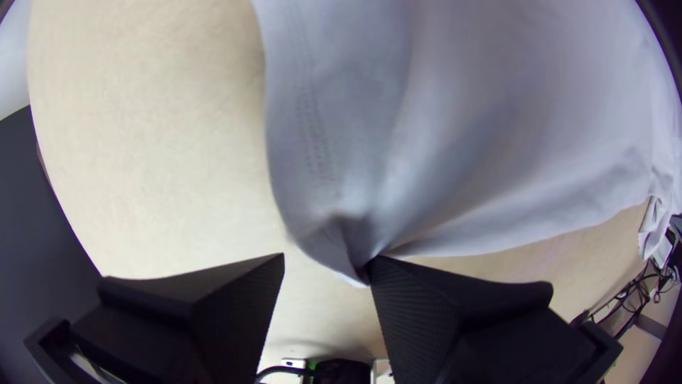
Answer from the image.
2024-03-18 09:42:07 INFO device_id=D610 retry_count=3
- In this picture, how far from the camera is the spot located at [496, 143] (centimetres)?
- 8.3 centimetres
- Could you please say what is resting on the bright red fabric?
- The fabric is white, not red.
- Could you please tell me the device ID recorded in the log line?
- The device ID recorded in the log line is D610.
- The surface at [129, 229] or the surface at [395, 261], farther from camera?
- the surface at [129, 229]
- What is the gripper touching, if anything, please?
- A piece of white fabric
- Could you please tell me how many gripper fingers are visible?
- Two
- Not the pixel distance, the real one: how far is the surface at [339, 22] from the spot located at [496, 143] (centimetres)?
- 7.8 centimetres
